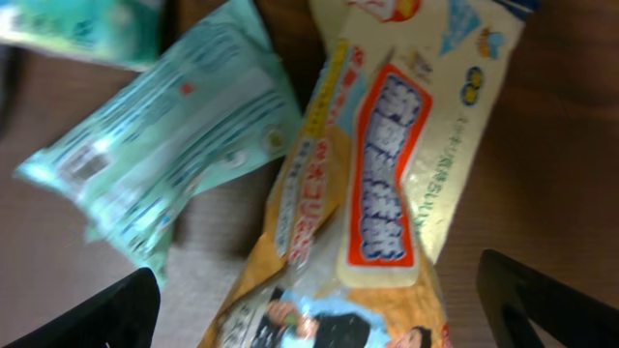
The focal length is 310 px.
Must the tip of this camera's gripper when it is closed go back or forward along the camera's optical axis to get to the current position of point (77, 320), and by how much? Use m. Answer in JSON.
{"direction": "back", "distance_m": 0.032}

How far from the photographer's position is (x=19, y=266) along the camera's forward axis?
0.507ft

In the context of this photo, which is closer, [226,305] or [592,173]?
[226,305]

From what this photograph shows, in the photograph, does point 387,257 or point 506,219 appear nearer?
point 387,257

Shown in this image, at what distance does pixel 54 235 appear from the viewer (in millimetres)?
155

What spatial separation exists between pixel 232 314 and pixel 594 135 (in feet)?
0.837

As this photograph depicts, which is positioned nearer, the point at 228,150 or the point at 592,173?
the point at 228,150

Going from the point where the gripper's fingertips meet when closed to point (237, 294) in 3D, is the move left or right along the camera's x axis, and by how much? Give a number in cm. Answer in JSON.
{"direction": "left", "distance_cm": 2.6}

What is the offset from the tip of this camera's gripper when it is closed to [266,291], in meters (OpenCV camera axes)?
(-0.014, 0.008, 0.018)

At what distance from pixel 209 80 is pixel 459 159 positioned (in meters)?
0.125

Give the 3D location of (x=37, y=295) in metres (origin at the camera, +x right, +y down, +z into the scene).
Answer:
(-0.137, 0.062, 0.158)

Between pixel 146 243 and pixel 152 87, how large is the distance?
6.6 cm

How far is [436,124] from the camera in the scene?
0.147 m

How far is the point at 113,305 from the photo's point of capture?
0.238 feet

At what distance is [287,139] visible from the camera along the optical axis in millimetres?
131

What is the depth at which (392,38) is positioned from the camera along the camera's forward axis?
12.2 centimetres

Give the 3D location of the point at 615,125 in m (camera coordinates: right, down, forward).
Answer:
(0.212, -0.033, 0.214)

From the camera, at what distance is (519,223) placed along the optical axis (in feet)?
0.693

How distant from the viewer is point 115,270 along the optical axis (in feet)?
0.537

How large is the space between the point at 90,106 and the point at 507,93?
0.233m

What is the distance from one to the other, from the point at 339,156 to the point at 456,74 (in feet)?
0.254

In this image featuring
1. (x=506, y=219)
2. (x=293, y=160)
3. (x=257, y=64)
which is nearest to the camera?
(x=293, y=160)

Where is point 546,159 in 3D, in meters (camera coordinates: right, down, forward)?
(0.160, -0.008, 0.207)

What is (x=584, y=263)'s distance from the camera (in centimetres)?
22.9

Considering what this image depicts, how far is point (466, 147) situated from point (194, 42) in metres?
0.138

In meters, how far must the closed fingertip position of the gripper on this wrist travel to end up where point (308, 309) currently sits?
0.021

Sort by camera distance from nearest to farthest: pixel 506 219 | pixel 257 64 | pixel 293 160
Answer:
pixel 293 160, pixel 257 64, pixel 506 219
